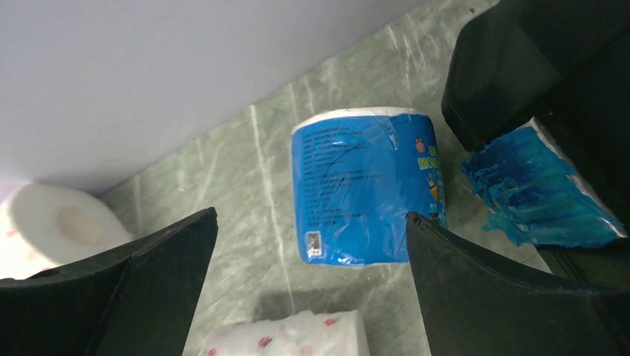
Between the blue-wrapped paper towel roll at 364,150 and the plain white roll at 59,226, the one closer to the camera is the blue-wrapped paper towel roll.
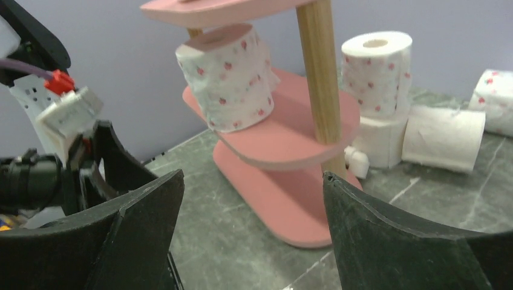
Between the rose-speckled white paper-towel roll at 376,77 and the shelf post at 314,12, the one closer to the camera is the shelf post.
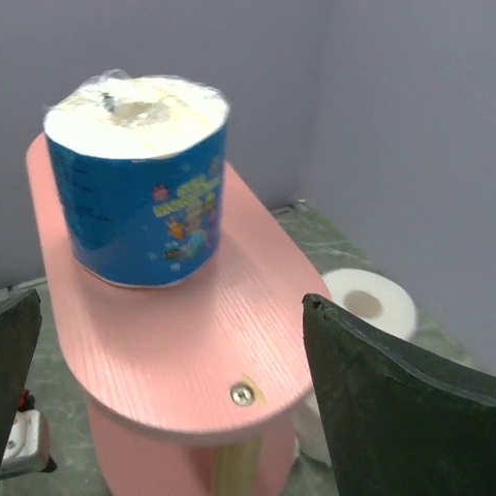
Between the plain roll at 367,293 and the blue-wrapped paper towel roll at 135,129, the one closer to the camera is the blue-wrapped paper towel roll.
